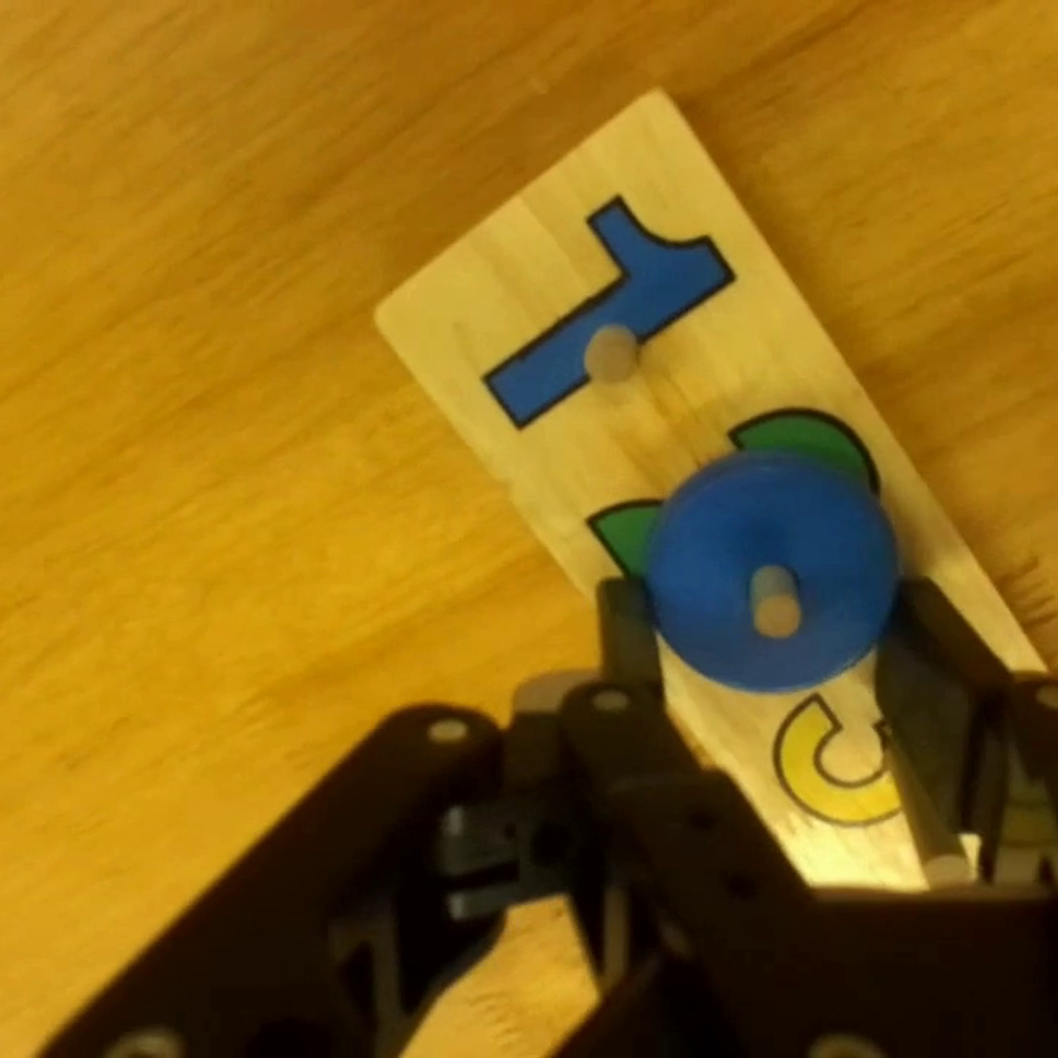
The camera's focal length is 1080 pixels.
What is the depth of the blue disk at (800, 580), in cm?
16.1
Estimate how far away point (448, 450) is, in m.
0.18
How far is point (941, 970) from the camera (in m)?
0.09
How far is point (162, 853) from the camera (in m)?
0.22
